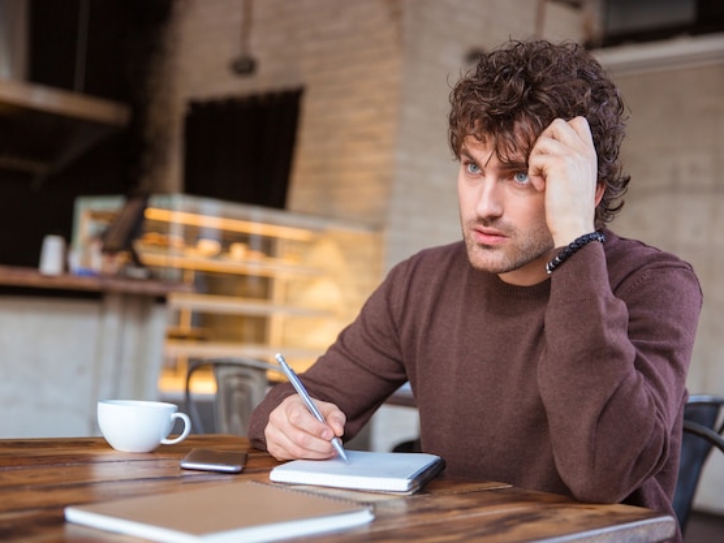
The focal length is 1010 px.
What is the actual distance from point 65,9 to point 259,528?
8412 mm

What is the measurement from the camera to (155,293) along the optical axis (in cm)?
463

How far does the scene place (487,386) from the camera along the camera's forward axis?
167cm

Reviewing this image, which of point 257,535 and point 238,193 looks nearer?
point 257,535

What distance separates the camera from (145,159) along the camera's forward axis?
356 inches

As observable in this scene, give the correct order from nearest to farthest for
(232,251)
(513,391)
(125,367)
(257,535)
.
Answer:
(257,535)
(513,391)
(125,367)
(232,251)

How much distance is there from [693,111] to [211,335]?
3.56 metres

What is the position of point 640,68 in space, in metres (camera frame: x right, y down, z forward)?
(1.96, -1.43, 7.10)

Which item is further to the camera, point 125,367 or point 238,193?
point 238,193

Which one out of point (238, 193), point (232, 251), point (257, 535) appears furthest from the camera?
point (238, 193)

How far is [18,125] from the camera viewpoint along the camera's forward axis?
8172mm

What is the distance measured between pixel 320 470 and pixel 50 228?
831 cm

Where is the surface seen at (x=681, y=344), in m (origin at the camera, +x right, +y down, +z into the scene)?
(0.48, 0.11, 1.53)

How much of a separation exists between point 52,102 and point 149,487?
7.22 m

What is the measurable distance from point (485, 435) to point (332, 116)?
232 inches

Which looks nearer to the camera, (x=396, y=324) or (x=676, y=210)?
(x=396, y=324)

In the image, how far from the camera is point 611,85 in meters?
1.73

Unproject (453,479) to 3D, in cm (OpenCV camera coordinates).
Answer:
(13, 31, 148)

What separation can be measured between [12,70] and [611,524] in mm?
7370

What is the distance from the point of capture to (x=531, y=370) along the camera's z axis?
162cm

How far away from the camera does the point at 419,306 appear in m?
1.83

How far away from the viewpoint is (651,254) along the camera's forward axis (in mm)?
1661

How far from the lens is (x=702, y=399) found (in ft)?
8.04
